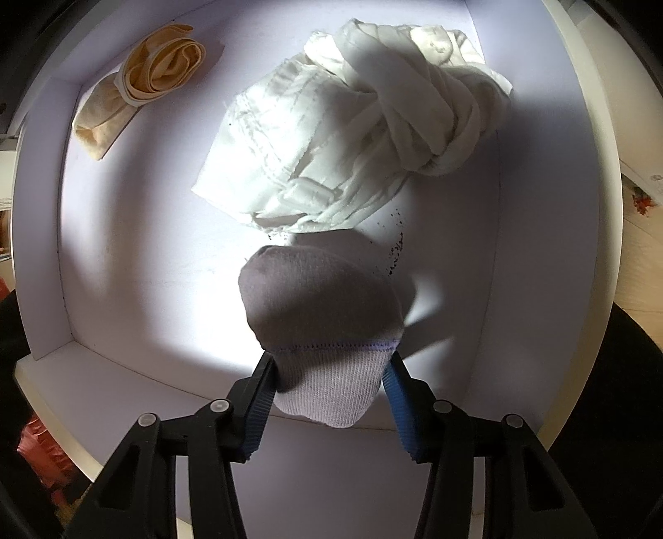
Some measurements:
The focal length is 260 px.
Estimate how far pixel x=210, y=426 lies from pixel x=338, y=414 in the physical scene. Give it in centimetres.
7.0 cm
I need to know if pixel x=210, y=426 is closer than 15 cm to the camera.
yep
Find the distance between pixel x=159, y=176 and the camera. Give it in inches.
6.1 in
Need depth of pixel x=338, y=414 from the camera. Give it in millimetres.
116 mm
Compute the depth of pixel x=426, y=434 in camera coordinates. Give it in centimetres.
6.4 cm
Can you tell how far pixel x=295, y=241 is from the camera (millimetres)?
154 mm
